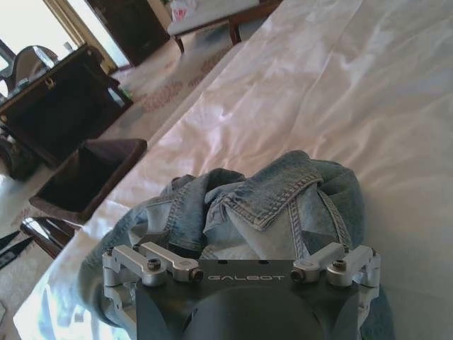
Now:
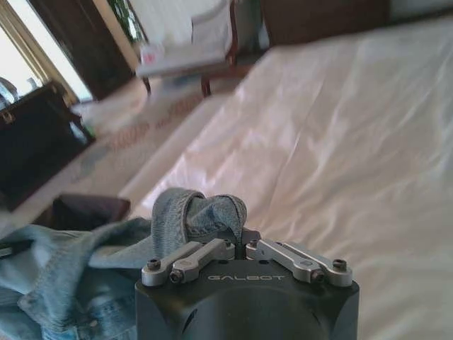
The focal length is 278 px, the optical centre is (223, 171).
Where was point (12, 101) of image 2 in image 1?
[52, 66]
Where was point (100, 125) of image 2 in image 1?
[137, 88]
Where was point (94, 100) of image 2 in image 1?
[131, 66]
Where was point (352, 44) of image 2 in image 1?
out of view
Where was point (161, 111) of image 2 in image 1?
[194, 69]
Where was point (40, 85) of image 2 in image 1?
[76, 48]
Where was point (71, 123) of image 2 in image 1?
[110, 89]
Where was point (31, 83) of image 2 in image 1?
[67, 47]
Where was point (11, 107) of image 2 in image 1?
[51, 71]
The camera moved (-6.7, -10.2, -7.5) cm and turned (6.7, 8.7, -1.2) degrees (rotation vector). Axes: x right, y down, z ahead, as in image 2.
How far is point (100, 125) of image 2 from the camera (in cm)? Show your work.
Match in image 1: (137, 88)
Lens distortion: small
Corrected for the turn = (137, 88) rotated by (-6.7, -8.7, 1.2) degrees = (93, 116)
Parallax in y = 116 - 125 = -9 px, too small to triangulate
Estimated depth ≈ 387.7 cm
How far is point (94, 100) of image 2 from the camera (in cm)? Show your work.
Match in image 1: (131, 66)
Lens distortion: small
Corrected for the turn = (131, 66) rotated by (-6.7, -8.7, 1.2) degrees = (88, 94)
Parallax in x = 88 - 94 = -6 px, too small to triangulate
Estimated depth ≈ 479.6 cm
